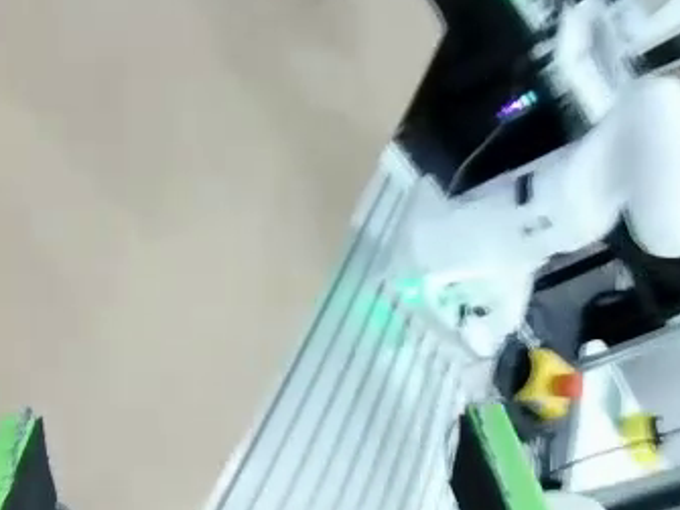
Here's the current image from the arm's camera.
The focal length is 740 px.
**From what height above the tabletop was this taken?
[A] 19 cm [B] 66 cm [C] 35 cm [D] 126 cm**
[C] 35 cm

